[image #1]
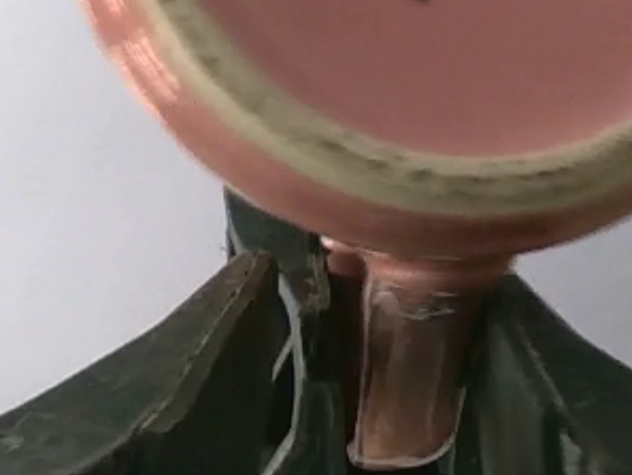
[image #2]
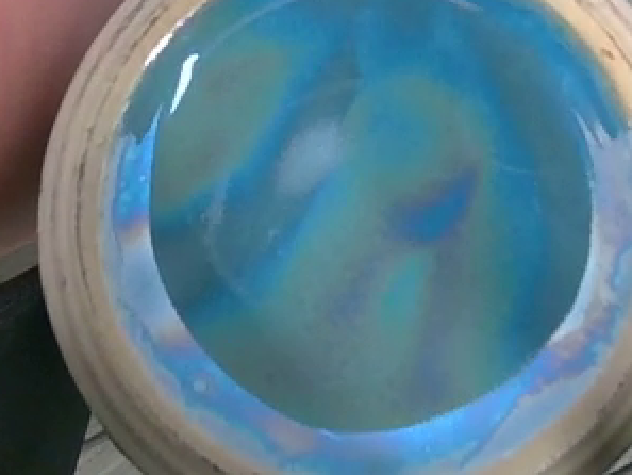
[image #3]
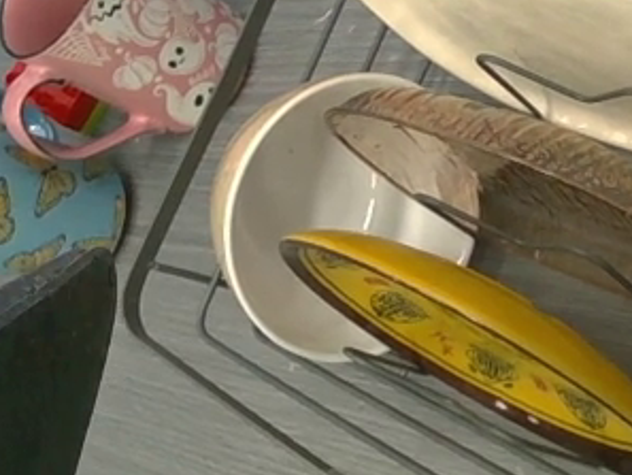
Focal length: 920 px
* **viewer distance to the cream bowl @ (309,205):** 38.7 cm
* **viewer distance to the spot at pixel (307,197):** 38.2 cm
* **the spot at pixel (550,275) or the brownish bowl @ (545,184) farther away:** the spot at pixel (550,275)
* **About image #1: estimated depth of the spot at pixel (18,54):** 69.6 cm
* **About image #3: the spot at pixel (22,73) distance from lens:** 49.4 cm
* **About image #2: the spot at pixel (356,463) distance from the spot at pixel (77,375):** 3.5 cm
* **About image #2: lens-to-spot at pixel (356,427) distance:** 11.3 cm
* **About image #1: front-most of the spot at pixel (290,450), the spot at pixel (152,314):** the spot at pixel (290,450)
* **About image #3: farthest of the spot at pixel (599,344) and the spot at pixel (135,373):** the spot at pixel (135,373)
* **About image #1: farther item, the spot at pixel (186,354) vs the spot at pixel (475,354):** the spot at pixel (475,354)
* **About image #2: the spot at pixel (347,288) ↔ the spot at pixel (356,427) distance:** 1.7 cm
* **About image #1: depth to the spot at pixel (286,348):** 15.9 cm
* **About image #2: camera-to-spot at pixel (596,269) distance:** 11.0 cm
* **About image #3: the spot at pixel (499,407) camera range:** 37.9 cm
